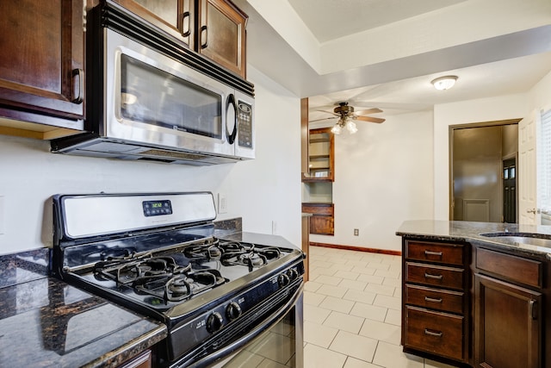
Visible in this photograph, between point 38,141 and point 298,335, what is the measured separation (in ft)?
4.34

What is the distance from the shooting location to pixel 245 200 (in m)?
2.08

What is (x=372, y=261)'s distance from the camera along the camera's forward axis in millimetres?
4352

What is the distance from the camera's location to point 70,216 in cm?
103

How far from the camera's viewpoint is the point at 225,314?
824 mm

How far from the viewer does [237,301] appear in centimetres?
88

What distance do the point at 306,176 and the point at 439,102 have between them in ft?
7.96

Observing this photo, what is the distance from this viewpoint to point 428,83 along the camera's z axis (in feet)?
10.5

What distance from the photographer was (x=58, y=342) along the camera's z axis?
0.58 metres

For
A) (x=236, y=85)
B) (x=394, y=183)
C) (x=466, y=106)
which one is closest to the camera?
(x=236, y=85)

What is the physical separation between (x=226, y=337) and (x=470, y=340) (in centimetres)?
172

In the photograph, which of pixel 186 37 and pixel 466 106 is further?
pixel 466 106

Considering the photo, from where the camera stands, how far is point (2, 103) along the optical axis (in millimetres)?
688

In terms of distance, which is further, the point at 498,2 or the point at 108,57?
the point at 498,2

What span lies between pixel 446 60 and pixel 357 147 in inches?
122

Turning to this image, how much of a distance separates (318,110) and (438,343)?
324 cm

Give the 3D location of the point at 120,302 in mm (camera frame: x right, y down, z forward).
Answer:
(-431, 330, 772)

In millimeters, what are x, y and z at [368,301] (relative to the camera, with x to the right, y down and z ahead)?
(954, 1207, 2867)

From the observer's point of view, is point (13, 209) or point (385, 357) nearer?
point (13, 209)

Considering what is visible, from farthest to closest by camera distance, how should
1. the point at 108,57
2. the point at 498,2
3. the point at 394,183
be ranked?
the point at 394,183 → the point at 498,2 → the point at 108,57

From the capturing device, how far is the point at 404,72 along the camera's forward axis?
220 centimetres

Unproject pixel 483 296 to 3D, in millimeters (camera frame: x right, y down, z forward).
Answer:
(1243, 669, 1662)

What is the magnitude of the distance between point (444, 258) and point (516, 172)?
291cm
